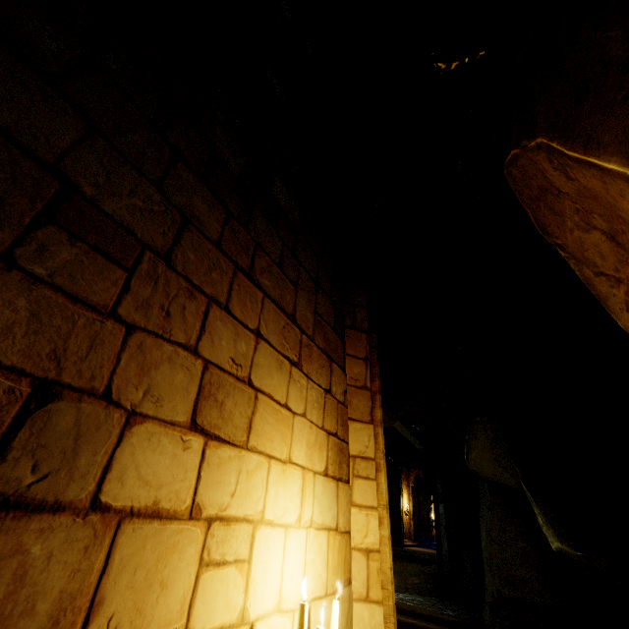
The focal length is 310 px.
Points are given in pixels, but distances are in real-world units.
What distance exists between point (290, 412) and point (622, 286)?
224 centimetres

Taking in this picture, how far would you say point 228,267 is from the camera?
6.32 feet

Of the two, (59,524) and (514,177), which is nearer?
(59,524)

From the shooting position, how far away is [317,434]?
2.46m

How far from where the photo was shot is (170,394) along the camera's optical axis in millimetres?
1377

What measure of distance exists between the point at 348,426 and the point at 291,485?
1123 mm

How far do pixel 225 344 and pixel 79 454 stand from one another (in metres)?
0.83

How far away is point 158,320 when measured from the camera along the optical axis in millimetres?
1402

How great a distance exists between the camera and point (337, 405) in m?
2.90

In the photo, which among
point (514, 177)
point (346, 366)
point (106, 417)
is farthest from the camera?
point (346, 366)

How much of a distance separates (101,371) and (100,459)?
0.30m

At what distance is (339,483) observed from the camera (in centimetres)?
260

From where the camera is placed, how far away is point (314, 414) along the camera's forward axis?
97.6 inches

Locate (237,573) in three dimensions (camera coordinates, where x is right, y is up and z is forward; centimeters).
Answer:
(-36, -122, 148)

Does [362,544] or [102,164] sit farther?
[362,544]

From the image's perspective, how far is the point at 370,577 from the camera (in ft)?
8.17

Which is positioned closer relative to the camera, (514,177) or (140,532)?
(140,532)

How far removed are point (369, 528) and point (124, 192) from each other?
117 inches

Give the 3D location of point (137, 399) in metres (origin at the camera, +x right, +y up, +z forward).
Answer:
(-0.70, -0.33, 1.24)

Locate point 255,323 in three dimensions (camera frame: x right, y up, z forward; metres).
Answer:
(-0.38, -0.06, 2.04)

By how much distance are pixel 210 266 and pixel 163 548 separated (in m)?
1.31

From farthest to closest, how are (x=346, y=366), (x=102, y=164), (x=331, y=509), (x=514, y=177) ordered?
1. (x=346, y=366)
2. (x=331, y=509)
3. (x=514, y=177)
4. (x=102, y=164)

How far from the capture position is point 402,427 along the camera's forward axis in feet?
36.9
